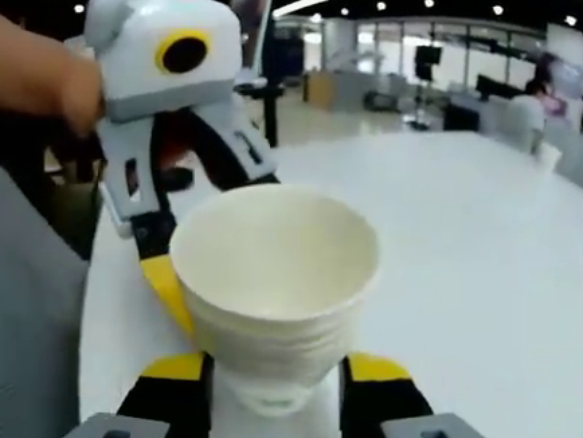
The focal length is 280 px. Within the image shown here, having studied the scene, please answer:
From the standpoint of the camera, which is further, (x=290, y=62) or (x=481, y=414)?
(x=290, y=62)

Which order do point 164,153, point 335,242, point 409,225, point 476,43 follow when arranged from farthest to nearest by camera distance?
point 476,43
point 409,225
point 164,153
point 335,242

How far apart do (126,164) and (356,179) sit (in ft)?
1.314

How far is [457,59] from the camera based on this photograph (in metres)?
4.560

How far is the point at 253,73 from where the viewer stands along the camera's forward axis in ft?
1.823

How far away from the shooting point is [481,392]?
0.492ft

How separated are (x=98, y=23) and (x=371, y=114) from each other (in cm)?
568.6

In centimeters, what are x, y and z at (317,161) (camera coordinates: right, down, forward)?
(5.3, -11.4, 55.9)

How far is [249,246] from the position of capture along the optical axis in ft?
0.444

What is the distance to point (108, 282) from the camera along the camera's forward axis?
251 mm

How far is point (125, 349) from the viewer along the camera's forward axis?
18.5cm

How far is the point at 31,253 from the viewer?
0.195 metres

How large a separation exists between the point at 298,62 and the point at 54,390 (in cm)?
655.0

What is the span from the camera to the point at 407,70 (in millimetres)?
5173

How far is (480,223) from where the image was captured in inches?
14.23

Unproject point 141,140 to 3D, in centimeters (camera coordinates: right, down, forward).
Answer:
(-8.7, -4.7, 14.5)

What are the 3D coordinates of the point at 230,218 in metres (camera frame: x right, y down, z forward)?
(-0.028, 0.000, 0.130)

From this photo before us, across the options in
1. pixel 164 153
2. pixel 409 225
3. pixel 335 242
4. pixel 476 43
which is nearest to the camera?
pixel 335 242

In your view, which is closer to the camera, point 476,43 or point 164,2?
point 164,2

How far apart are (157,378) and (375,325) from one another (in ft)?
0.613

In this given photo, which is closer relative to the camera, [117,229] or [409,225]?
[117,229]

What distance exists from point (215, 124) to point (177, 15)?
78 mm

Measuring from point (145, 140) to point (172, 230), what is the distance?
0.189 ft
